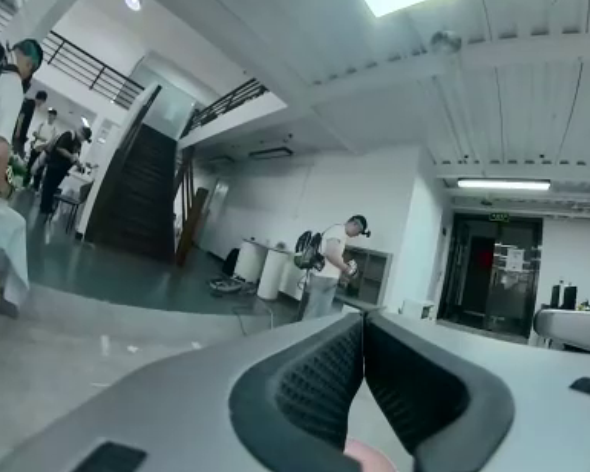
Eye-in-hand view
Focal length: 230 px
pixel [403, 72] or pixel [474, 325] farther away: Pixel [474, 325]
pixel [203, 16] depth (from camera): 1.62 m
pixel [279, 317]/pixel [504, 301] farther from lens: Pixel [504, 301]
